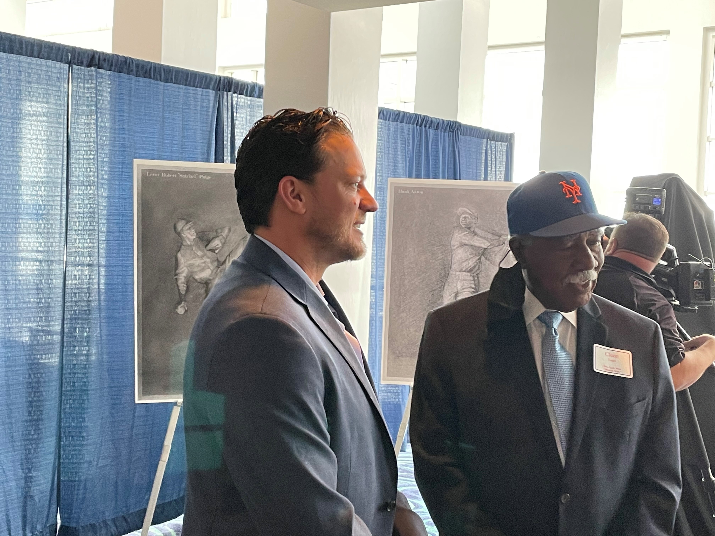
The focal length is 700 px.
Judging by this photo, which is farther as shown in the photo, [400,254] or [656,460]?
[400,254]

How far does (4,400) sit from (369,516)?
227cm

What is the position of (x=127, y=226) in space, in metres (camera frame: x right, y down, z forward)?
(-1.11, -0.20, 3.37)

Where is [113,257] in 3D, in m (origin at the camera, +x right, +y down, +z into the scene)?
(-1.16, -0.05, 3.34)

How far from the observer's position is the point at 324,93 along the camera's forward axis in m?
2.33

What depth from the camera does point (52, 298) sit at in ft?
10.3

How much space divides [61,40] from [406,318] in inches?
304

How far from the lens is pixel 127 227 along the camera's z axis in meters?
3.37

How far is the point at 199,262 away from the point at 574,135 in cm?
163

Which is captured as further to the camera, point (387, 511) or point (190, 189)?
point (190, 189)

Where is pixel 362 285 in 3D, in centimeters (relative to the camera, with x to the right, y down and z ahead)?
(3, 9, 369)

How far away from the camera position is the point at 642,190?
2217mm

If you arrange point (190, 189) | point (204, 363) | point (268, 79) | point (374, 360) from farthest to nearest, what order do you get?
point (374, 360) > point (190, 189) > point (268, 79) > point (204, 363)

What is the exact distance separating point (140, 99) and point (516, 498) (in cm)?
268

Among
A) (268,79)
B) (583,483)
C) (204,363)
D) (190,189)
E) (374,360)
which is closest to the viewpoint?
(204,363)

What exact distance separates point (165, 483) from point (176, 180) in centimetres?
167

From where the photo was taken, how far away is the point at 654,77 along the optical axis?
6.55 m

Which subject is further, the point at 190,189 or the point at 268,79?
the point at 190,189

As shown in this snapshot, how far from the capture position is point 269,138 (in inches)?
54.5

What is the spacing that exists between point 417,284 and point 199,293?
3.14 ft

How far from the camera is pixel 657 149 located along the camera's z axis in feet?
20.8

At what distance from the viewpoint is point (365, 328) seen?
3146 mm

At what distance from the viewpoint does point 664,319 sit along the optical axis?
79.1 inches
